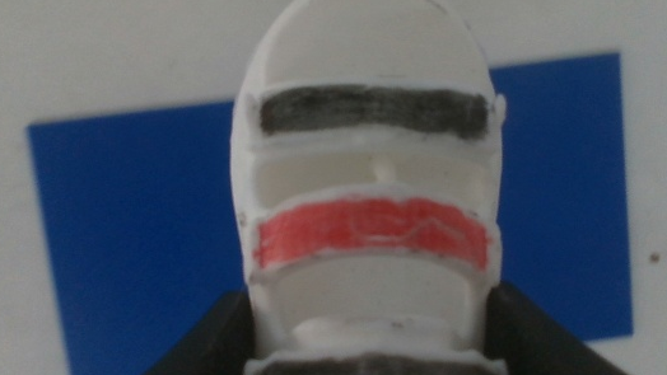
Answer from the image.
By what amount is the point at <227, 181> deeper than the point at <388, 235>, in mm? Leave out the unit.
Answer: 93
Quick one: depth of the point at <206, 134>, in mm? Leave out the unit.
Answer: 193
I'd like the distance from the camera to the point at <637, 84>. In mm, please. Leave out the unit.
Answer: 188
